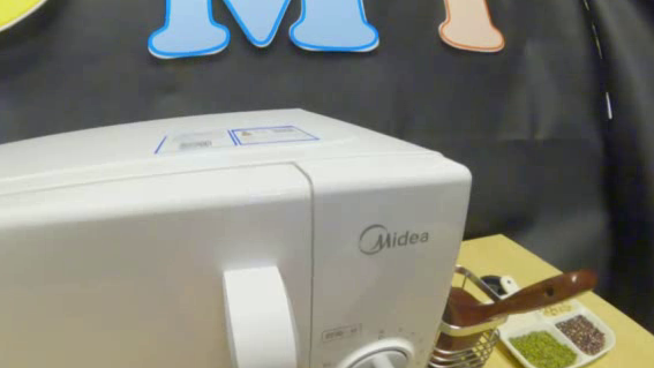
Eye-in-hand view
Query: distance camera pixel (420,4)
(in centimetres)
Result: From the viewpoint of this photo, pixel (420,4) is 59.3 centimetres away.
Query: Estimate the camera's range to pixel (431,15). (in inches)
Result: Pixel (431,15) appears at a camera distance of 23.8 inches.
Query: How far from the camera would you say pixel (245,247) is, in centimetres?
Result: Relative to the camera, pixel (245,247) sits at a depth of 13.1 centimetres.
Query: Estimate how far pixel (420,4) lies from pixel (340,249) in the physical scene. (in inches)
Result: The estimated distance from pixel (420,4) to pixel (340,249) is 24.8 inches.
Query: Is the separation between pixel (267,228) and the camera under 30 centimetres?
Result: Yes.
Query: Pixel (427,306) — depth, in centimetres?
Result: Pixel (427,306) is at a depth of 17.4 centimetres.
